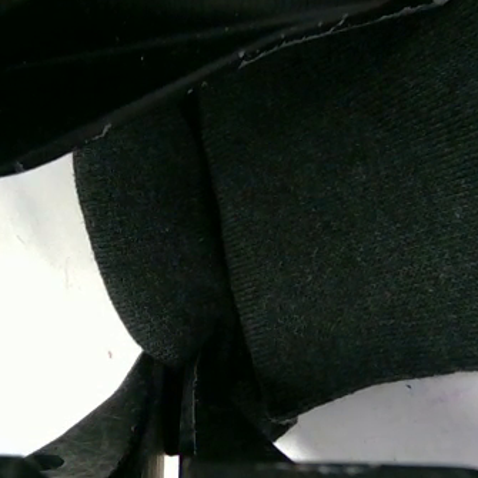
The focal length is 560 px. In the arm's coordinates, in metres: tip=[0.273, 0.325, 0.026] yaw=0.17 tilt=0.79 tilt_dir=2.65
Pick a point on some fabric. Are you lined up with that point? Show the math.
Fabric: at (424, 210)
Going straight down, the gripper lands at: (200, 343)
Offset right in the image ≈ 0.054 m
Offset up in the image ≈ 0.049 m
Image right, in the arm's axes = (cos(yaw), sin(yaw)) = (cos(0.17), sin(0.17)) = (0.986, 0.169)
Image up, in the arm's axes = (-sin(yaw), cos(yaw)) = (-0.169, 0.986)
Move = offset right × image right + offset up × image up = 0.054 × (0.986, 0.169) + 0.049 × (-0.169, 0.986) = (0.045, 0.057) m
Target = tip + move = (0.273, 0.325) + (0.045, 0.057) = (0.318, 0.382) m
Distance to move = √(0.045² + 0.057²) = 0.073 m
Lined up (within 0.02 m)? 0.073 ≥ 0.02, so no
